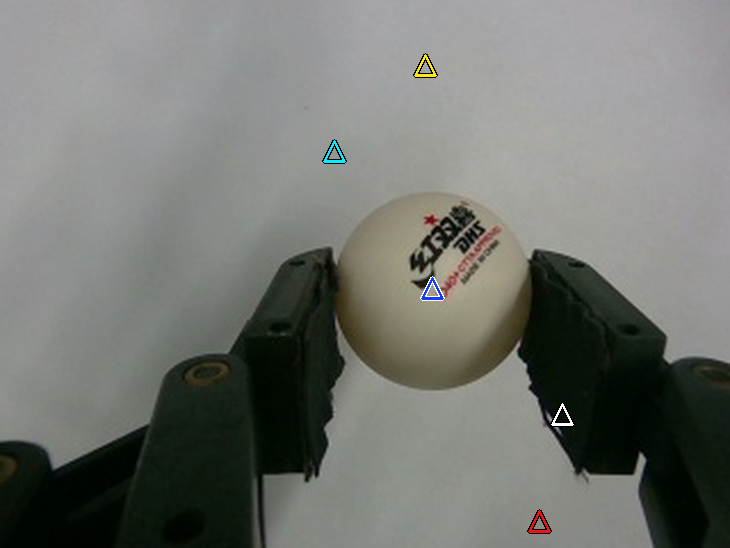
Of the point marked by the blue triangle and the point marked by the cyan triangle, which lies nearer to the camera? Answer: The point marked by the blue triangle.
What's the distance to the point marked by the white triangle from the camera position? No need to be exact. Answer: Roughly 0.08 metres.
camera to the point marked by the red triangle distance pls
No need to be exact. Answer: Roughly 0.19 metres.
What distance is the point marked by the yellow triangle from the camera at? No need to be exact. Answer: Roughly 0.19 metres.
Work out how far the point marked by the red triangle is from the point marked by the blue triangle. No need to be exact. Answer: Roughly 0.14 metres.
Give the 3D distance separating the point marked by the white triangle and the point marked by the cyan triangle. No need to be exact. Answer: Roughly 0.13 metres.
